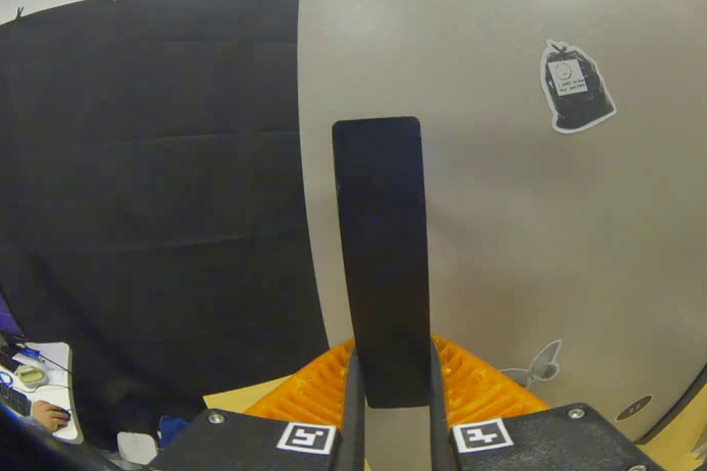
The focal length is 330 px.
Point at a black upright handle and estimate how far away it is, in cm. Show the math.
Location: (380, 225)
Endpoints: (344, 266), (427, 261)
Apparent size = √((427 − 344)² + (266 − 261)²) = 83 px
Real size ≈ 3.0 cm
Depth = focal length × real size / apparent size = 330 × 3.0 / 83 = 11.9 cm
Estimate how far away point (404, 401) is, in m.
0.123
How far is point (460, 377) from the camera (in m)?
0.105
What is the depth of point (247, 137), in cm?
92.6
